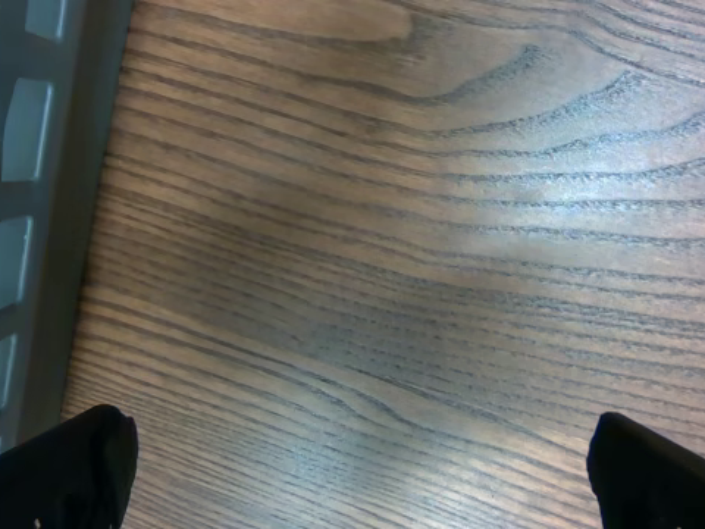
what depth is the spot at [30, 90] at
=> Approx. 11.9 centimeters
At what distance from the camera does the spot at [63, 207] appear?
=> Approx. 16.0 centimeters
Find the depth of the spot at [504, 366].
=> Approx. 16.6 centimeters
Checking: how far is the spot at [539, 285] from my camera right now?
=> Approx. 15.9 centimeters
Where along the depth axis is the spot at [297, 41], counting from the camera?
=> Approx. 15.6 centimeters
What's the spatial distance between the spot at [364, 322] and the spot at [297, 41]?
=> Approx. 9.8 centimeters
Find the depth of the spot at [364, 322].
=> Approx. 17.2 centimeters
